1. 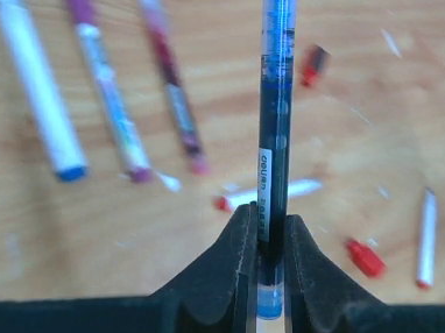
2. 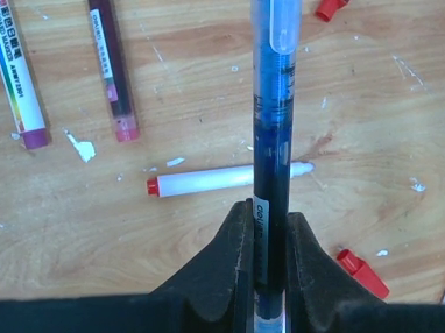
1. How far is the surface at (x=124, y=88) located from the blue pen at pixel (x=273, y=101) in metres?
0.120m.
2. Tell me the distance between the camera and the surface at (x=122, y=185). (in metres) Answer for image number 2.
0.220m.
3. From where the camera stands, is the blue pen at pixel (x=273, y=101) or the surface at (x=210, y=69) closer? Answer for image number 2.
The blue pen at pixel (x=273, y=101).
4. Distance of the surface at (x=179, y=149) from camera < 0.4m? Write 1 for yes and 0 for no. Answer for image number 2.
1
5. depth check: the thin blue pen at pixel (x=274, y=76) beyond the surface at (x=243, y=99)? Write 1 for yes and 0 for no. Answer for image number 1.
0
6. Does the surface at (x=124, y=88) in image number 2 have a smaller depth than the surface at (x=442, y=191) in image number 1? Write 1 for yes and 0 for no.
1
